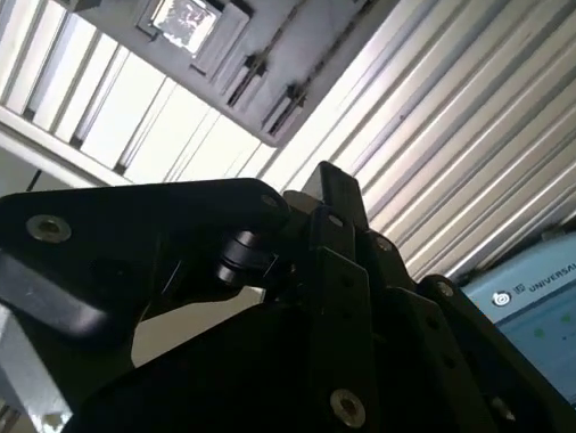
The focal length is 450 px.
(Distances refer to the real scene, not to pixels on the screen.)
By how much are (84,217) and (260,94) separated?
0.268 metres

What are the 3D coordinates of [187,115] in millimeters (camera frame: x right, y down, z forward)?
(-79, -79, 357)

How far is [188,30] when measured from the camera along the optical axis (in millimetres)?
304

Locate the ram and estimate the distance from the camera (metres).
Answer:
(305, 11), 0.303 metres

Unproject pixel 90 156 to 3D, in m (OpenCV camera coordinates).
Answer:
(-0.164, -0.050, 0.382)

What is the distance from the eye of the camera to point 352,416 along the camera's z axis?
6.3cm

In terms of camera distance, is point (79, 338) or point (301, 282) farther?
point (301, 282)

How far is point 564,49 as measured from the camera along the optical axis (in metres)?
0.309

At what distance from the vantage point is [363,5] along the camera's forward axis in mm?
285

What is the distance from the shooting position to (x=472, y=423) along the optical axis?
0.223 feet

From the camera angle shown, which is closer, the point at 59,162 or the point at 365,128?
the point at 365,128

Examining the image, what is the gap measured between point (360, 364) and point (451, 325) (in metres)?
0.043

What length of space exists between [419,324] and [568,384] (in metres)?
0.468

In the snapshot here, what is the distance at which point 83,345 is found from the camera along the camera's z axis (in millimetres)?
70

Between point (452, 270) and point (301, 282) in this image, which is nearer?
point (301, 282)

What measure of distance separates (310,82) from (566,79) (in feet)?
0.629

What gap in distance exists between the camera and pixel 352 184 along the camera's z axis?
0.503 ft

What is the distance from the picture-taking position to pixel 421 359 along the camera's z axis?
0.080 m
